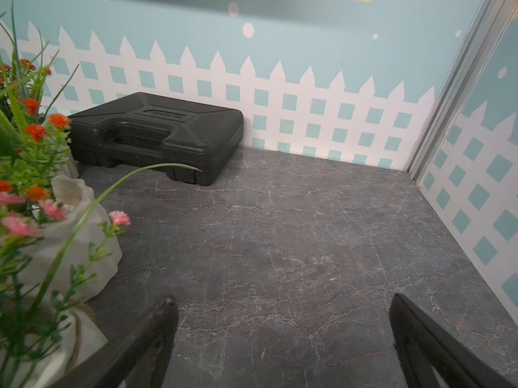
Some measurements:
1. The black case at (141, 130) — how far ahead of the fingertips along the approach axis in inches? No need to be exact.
approximately 11in
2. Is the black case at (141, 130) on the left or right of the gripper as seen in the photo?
left
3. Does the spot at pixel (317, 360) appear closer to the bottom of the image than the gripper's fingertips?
yes
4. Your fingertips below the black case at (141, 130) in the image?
yes
